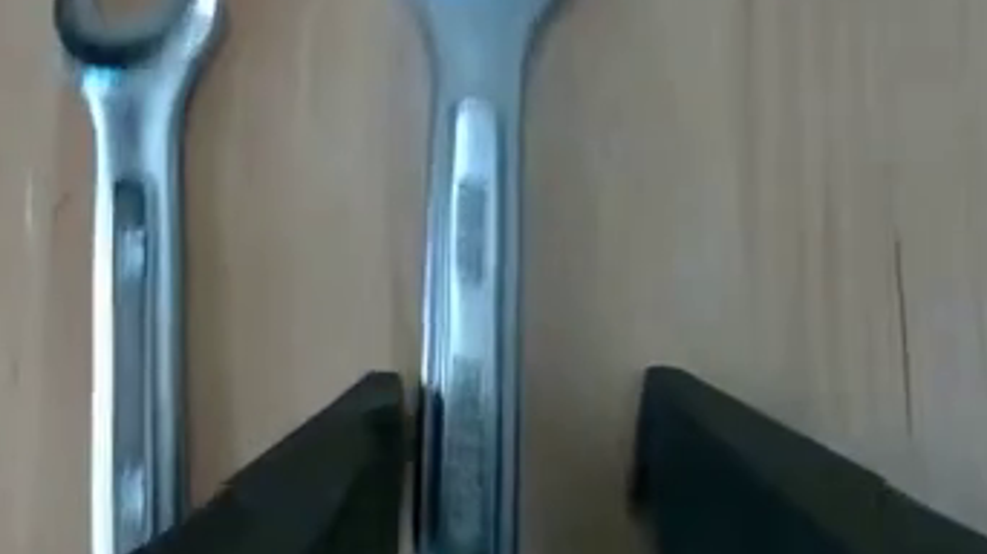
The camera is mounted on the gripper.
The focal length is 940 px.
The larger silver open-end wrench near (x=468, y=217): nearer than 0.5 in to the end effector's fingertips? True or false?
False
